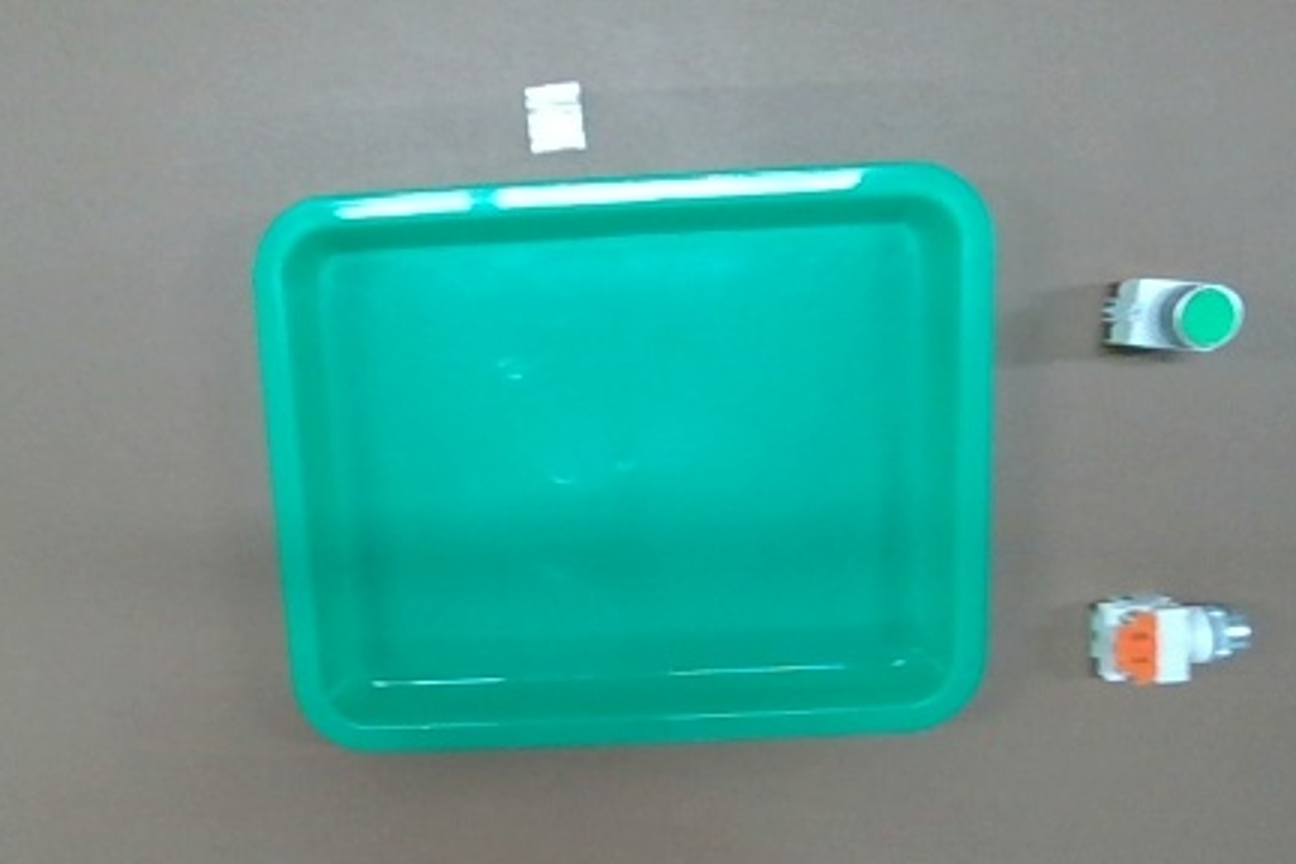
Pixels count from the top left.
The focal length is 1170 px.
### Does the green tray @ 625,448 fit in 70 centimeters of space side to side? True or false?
True.

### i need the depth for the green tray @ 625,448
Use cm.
57.0 centimeters.

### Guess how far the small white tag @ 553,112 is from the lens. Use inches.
Roughly 21.0 inches from the viewpoint.

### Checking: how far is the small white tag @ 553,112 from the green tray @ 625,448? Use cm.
~16.1 centimeters

